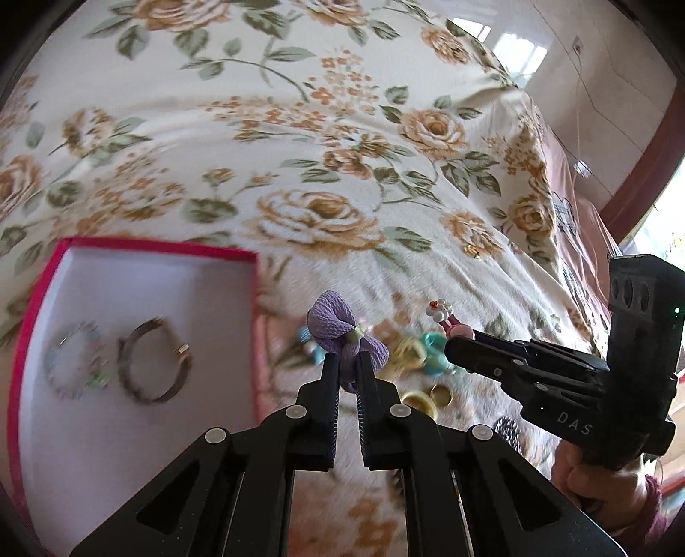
Question: Which object has the greater depth, the spot at x=448, y=93 or the spot at x=276, y=120?
Answer: the spot at x=448, y=93

Question: Which has the lower depth value, the spot at x=373, y=202 or the spot at x=531, y=344?
Answer: the spot at x=531, y=344

Question: whats closer to the camera the spot at x=253, y=396 or the spot at x=385, y=80
Answer: the spot at x=253, y=396

Question: Please report the distance between the lens and the spot at x=302, y=113.
Answer: 15.2 inches

